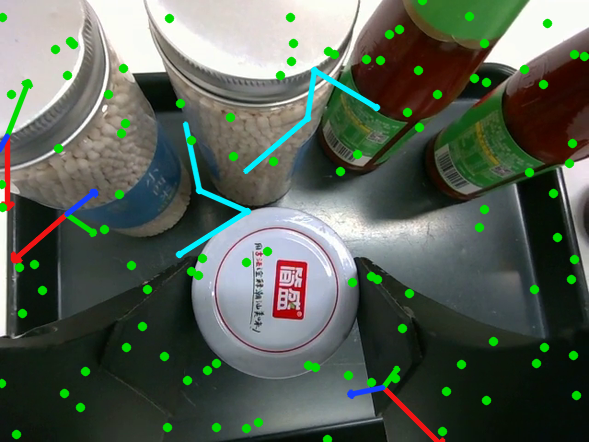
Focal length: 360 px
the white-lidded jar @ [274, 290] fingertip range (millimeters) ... 28
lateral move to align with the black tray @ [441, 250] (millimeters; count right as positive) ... 110
